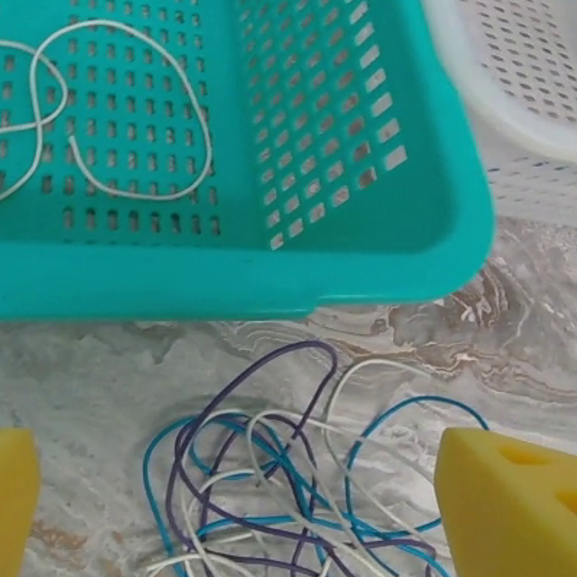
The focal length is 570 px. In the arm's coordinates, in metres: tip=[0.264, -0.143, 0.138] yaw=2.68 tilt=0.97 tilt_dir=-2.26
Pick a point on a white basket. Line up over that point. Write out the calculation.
White basket: at (554, 3)
Spot straight below the gripper: (123, 504)
Offset right in the picture ≈ 0.279 m
Offset up in the picture ≈ 0.338 m
Picture right, in the arm's axes = (cos(yaw), sin(yaw)) = (cos(2.68), sin(2.68)) = (-0.895, 0.445)
Picture up, in the arm's axes = (-sin(yaw), cos(yaw)) = (-0.445, -0.895)
Move = offset right * picture right + offset up * picture up = 0.279 * (-0.895, 0.445) + 0.338 * (-0.445, -0.895) = (-0.400, -0.178) m
New position = tip + move = (0.264, -0.143) + (-0.400, -0.178) = (-0.136, -0.321) m
Distance to move = sqrt((-0.400)^2 + (-0.178)^2) = 0.438 m
Lined up before moving (within 0.02 m)? 0.438 >= 0.02, so no
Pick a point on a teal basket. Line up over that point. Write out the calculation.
Teal basket: at (344, 194)
Spot straight below the gripper: (123, 504)
Offset right in the picture ≈ 0.059 m
Offset up in the picture ≈ 0.099 m
Picture right, in the arm's axes = (cos(yaw), sin(yaw)) = (cos(2.68), sin(2.68)) = (-0.895, 0.445)
Picture up, in the arm's axes = (-sin(yaw), cos(yaw)) = (-0.445, -0.895)
Move = offset right * picture right + offset up * picture up = 0.059 * (-0.895, 0.445) + 0.099 * (-0.445, -0.895) = (-0.097, -0.062) m
New position = tip + move = (0.264, -0.143) + (-0.097, -0.062) = (0.167, -0.205) m
Distance to move = sqrt((-0.097)^2 + (-0.062)^2) = 0.115 m
Lined up before moving (within 0.02 m)? 0.115 >= 0.02, so no
